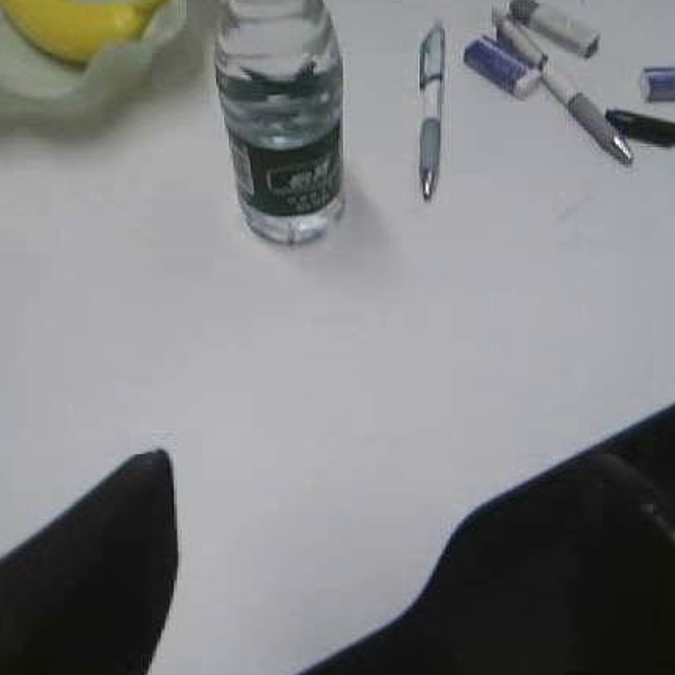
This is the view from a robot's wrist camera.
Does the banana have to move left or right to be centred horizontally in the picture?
Right.
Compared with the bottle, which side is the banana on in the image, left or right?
Left.
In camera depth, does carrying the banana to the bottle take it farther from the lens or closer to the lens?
Closer.
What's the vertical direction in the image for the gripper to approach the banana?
Up.
